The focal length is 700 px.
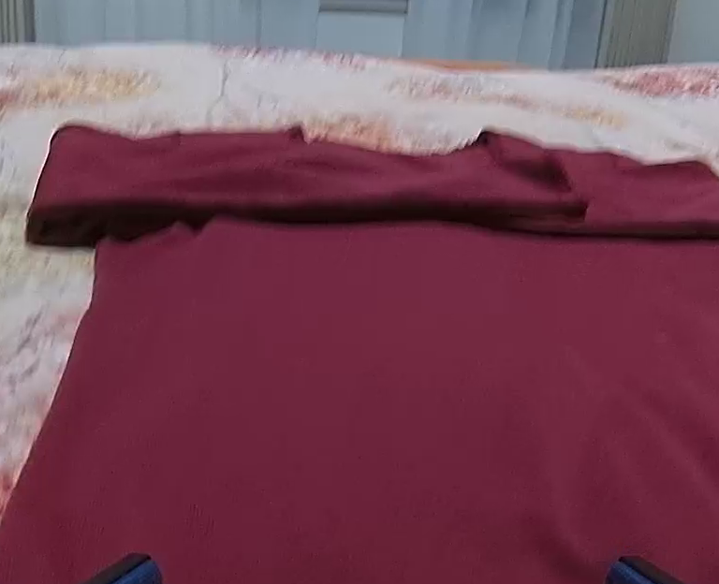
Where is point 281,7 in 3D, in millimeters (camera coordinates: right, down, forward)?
(-312, -1134, 2593)

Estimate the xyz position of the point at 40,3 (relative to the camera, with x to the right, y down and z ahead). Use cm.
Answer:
(-124.6, -117.7, 237.8)

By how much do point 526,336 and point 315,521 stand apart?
148 millimetres

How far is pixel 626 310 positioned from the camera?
0.35 m

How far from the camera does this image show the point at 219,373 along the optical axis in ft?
0.84

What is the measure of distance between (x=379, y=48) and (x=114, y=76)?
7.461 feet

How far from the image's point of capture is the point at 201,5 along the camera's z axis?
252.5 cm

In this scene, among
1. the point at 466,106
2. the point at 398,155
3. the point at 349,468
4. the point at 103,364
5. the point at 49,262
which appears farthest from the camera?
the point at 466,106

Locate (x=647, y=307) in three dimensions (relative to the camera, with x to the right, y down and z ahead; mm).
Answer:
(156, 5, 356)

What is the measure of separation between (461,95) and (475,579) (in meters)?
0.64

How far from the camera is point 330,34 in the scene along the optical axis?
107.07 inches

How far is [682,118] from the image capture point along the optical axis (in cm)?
81.2

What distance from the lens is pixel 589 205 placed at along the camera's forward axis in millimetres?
472

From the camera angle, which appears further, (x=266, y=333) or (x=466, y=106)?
(x=466, y=106)

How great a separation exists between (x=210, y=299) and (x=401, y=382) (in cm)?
11.1

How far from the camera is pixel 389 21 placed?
9.048ft

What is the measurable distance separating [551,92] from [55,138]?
62.3cm

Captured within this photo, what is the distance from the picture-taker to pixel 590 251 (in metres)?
0.42

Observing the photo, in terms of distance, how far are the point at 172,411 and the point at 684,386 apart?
205 millimetres

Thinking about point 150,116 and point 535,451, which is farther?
point 150,116

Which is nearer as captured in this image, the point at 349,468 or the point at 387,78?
the point at 349,468

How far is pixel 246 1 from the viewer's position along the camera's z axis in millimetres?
2550

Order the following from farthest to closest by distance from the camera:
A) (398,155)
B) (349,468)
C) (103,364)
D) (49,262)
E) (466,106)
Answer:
(466,106) > (398,155) > (49,262) > (103,364) > (349,468)
